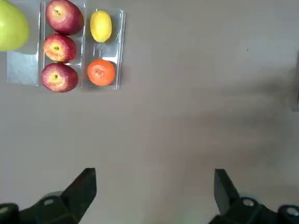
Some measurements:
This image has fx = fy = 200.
Judging by the image, how wide do you think the lemon near (x=100, y=26) is?
1) 3.3 cm 2) 5.9 cm
2
Give the depth of the lemon near (x=100, y=26) relative to the camera.
1) 53.1 cm 2) 104.2 cm
1
Give me the range from the camera to the larger yellow-green fruit near (x=12, y=25).
1) 71.9 cm 2) 127.4 cm 3) 22.9 cm 4) 40.6 cm
4
how far is the lemon near (x=100, y=26) from the larger yellow-green fruit near (x=12, y=25) in real life
1) 71.8 cm 2) 19.2 cm 3) 37.2 cm
2
